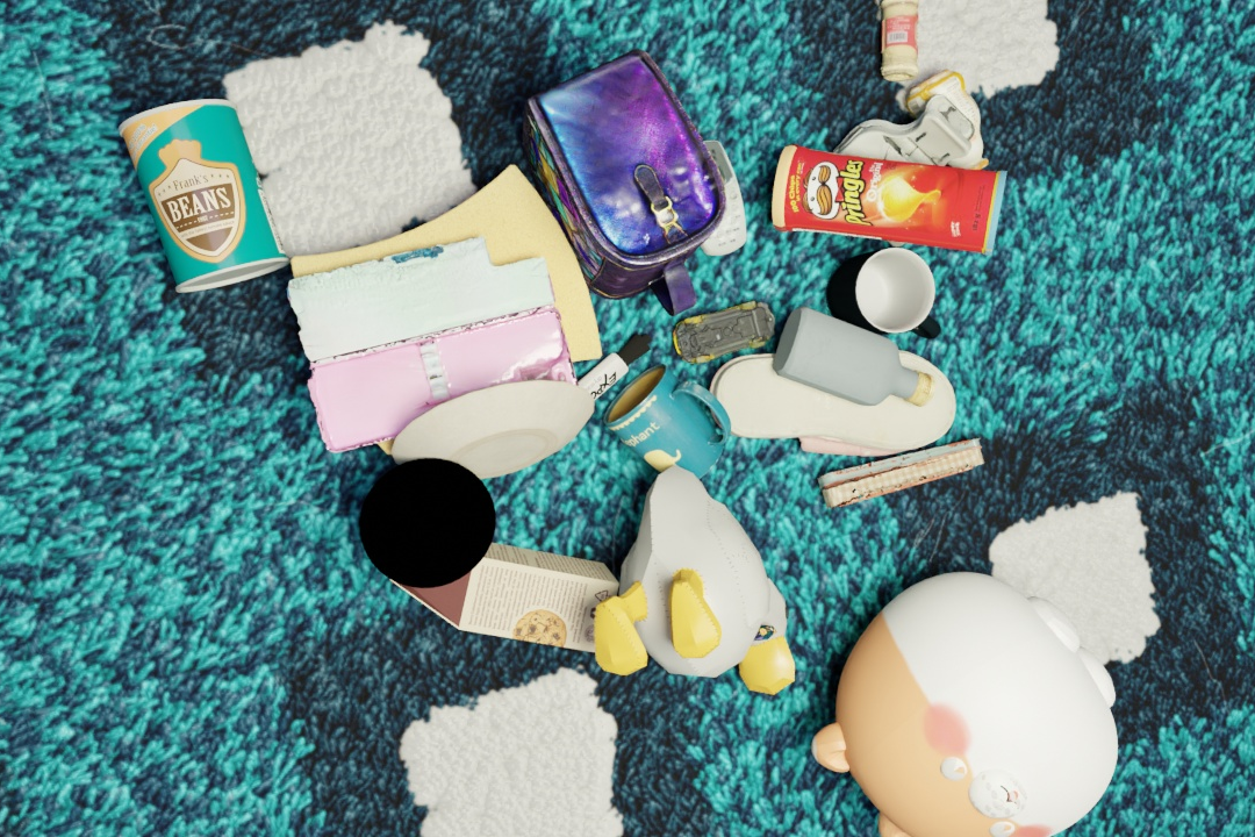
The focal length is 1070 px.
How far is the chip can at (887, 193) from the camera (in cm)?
104.6
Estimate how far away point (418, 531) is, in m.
0.912
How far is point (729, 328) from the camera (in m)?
1.078
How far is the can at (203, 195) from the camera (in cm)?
94.6
